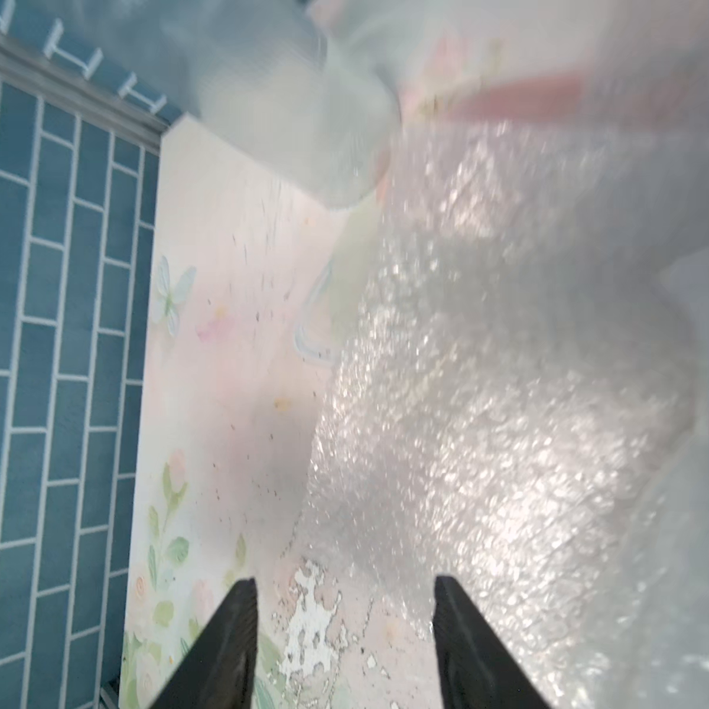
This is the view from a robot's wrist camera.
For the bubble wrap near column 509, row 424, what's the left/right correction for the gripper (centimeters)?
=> right: 8.9 cm
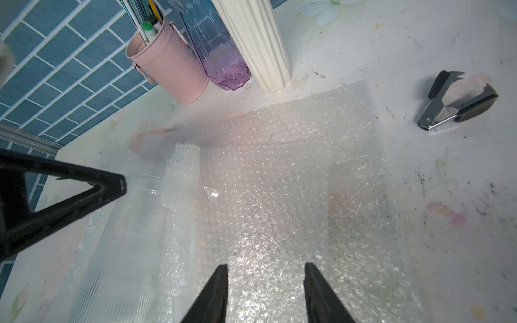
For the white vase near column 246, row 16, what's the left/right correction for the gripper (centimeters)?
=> left: 1.8 cm
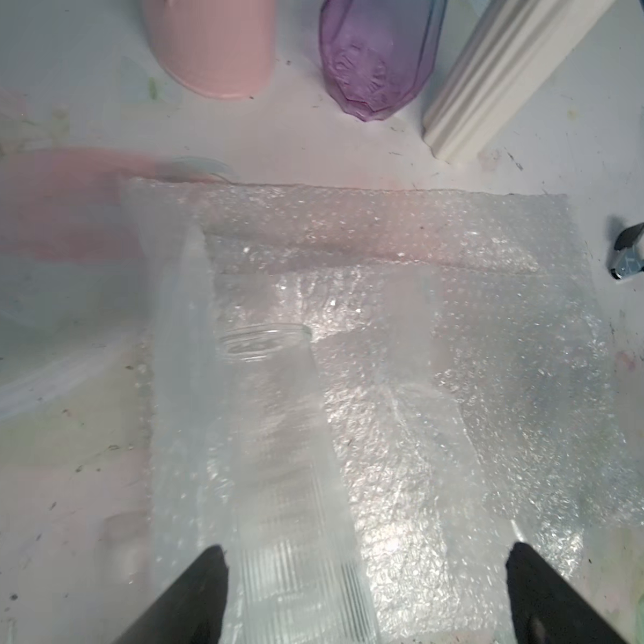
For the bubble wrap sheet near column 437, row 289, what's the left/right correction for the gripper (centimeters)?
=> right: 5.9 cm
